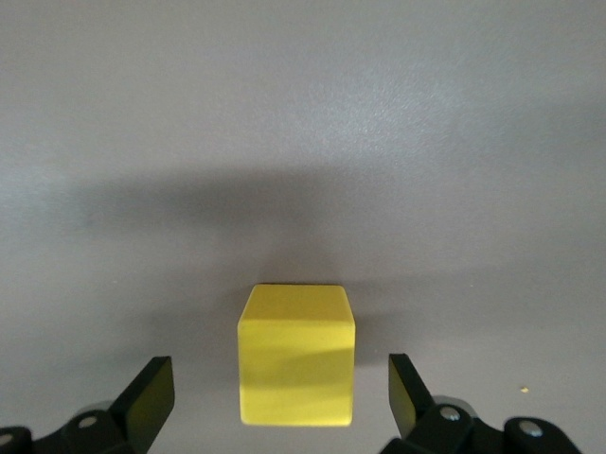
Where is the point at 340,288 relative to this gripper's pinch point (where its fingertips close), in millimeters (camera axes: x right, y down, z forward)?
(29, -28, 29)

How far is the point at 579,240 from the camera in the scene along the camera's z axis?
0.19 metres

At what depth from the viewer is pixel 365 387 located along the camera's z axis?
20.6 cm

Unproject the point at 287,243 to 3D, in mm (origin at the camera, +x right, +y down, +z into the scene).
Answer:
(-9, 8, 192)

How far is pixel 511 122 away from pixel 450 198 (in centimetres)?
4.7

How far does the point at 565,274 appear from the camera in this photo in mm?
193

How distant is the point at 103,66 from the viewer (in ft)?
0.58

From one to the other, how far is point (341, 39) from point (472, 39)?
0.06 meters

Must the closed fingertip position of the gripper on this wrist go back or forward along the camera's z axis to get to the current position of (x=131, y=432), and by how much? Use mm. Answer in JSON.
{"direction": "back", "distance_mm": 51}

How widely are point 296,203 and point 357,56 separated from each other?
77 mm

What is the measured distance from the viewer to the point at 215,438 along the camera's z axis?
0.21 meters

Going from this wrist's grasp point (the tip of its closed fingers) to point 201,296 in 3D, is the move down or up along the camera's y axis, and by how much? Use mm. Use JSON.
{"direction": "up", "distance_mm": 23}

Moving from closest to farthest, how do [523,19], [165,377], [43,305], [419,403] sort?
[419,403], [165,377], [523,19], [43,305]

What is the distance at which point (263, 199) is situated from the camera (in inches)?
7.38

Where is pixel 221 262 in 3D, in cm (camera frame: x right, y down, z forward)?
(-4.5, 1.8, 19.4)

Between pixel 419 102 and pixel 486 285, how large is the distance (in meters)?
0.10

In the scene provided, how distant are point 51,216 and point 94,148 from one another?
43mm

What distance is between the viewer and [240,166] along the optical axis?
0.18 m

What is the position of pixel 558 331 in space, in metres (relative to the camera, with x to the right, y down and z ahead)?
(0.138, 0.056, 0.198)

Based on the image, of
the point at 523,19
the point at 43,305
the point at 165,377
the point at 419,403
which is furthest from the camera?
the point at 43,305

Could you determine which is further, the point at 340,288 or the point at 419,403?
the point at 340,288

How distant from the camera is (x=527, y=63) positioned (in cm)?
17.4

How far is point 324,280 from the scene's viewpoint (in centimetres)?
19.5

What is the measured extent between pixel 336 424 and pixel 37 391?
173 mm

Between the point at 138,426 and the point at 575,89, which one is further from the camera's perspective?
the point at 575,89

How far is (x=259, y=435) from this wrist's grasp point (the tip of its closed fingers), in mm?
79

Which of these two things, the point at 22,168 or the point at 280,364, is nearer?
the point at 280,364
